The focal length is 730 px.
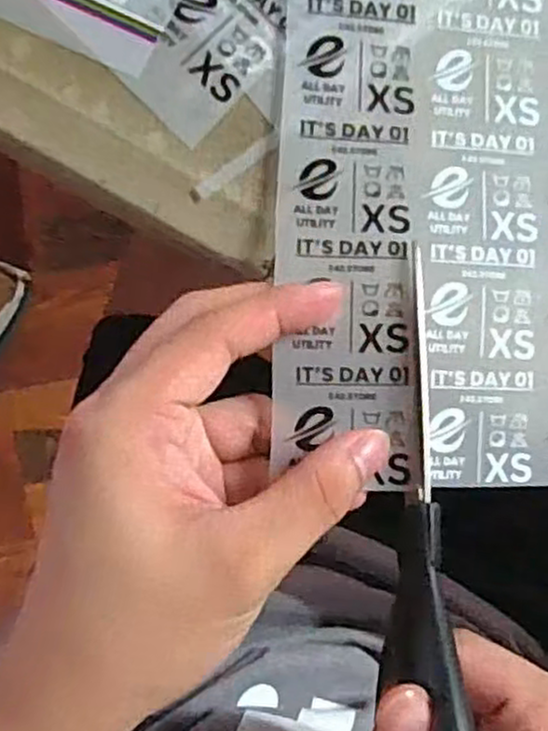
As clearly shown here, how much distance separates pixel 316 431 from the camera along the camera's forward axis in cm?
23.1

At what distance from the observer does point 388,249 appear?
0.774 feet

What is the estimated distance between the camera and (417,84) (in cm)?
24.2

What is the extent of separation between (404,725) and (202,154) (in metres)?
0.182

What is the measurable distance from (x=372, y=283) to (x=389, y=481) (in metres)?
0.064

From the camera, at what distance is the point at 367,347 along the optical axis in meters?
0.233

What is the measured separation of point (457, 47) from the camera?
0.242 m

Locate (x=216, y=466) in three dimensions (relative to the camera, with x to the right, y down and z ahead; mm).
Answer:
(-16, 32, 241)

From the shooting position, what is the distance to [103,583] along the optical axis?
19.4cm

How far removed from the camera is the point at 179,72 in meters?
0.247

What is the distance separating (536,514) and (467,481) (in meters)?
0.204

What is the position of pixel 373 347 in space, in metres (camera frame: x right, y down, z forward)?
(0.033, -0.006, 0.233)

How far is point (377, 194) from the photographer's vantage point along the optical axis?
238mm

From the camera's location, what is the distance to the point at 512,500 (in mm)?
413

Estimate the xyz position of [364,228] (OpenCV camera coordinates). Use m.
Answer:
(0.031, -0.045, 0.237)

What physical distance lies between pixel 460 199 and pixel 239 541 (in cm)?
13.0
